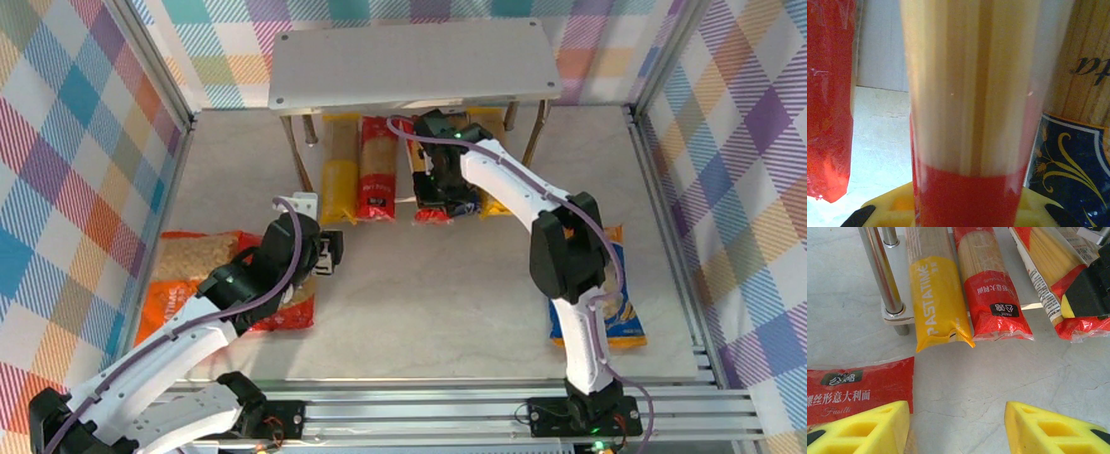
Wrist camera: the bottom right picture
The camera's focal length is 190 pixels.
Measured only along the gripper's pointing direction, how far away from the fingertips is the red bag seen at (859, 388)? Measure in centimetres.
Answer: The red bag seen at (859, 388) is 12.2 centimetres ahead.
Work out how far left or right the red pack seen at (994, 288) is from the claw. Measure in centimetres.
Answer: 5.4 centimetres to the right, roughly.
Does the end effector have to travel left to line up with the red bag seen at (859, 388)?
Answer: yes
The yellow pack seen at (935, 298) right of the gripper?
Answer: no
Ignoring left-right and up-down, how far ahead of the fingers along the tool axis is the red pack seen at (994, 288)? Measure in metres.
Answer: Looks like 0.198 metres.
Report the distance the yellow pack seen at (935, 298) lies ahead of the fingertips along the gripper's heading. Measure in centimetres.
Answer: Something like 18.2 centimetres.
